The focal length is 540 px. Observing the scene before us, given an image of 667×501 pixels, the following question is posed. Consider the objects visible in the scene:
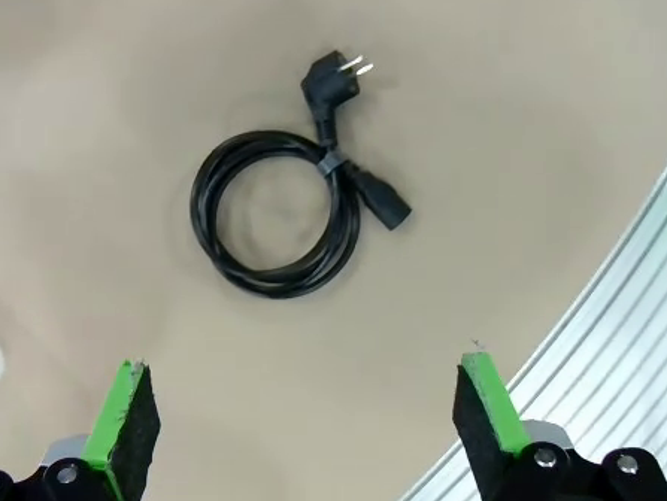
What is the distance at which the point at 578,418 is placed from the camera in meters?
0.576

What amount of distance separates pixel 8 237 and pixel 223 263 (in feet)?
0.693

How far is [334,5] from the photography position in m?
0.392

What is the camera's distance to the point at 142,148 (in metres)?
0.411

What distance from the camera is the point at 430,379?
1.395 feet

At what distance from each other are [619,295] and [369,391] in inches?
12.95

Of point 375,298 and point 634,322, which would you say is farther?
point 634,322

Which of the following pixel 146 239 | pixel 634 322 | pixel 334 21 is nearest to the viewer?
pixel 334 21

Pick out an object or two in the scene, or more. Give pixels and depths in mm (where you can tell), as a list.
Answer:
- power-cord coil [327, 166]
- table [54, 161]: 415 mm
- plugs [330, 82]: 371 mm

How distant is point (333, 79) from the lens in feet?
1.213

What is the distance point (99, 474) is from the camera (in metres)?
0.097

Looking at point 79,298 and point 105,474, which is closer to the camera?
point 105,474

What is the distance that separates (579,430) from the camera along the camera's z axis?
0.577 metres

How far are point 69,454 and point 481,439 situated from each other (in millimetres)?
92

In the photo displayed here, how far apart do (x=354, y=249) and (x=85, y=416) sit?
0.287m

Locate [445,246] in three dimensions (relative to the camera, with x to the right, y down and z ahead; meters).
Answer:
(0.086, -0.003, 0.412)

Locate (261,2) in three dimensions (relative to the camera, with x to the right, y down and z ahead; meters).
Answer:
(-0.055, -0.196, 0.394)

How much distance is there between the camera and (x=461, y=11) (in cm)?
38.9
